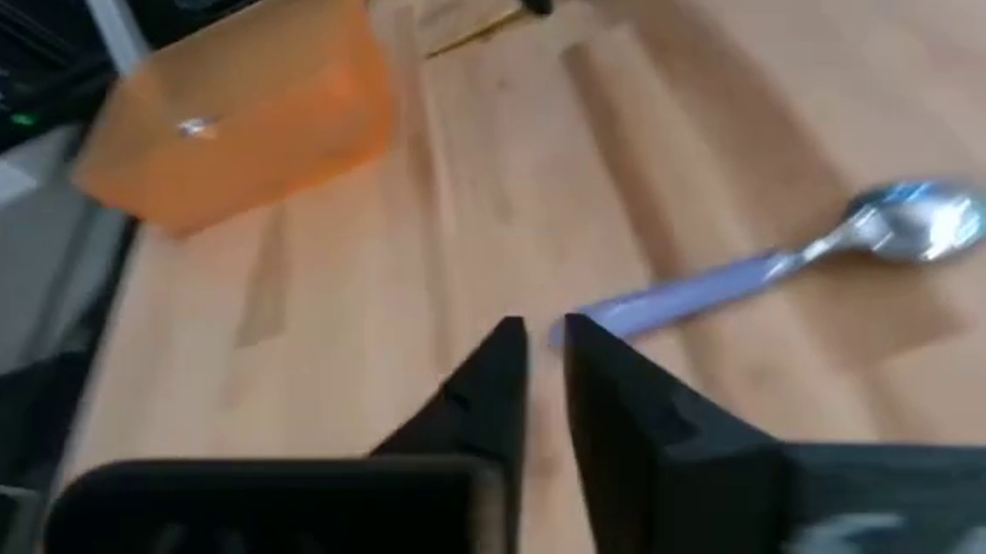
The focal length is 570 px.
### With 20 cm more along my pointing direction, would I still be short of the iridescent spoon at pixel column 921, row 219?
no

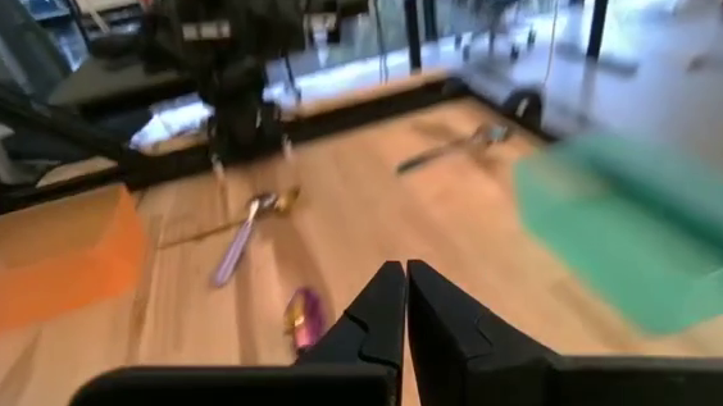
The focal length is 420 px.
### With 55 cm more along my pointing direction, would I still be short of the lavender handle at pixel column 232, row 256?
no

